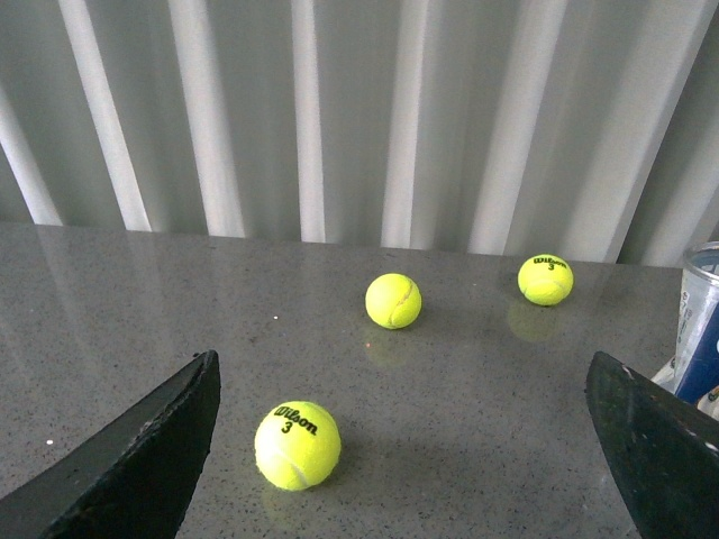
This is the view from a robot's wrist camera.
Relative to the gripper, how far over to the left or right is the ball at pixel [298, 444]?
0.054 metres left
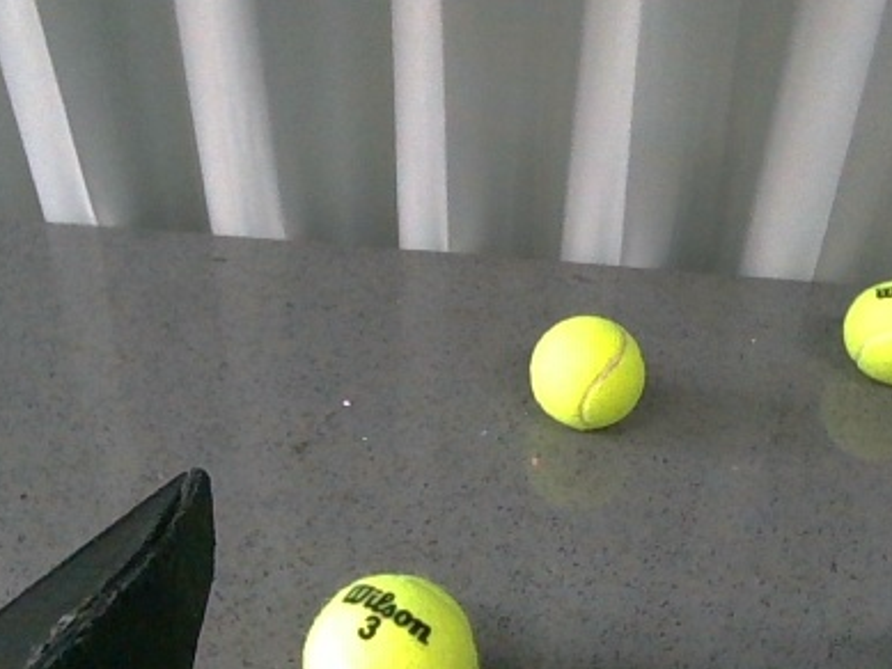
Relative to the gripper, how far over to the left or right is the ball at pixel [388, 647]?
0.048 metres left
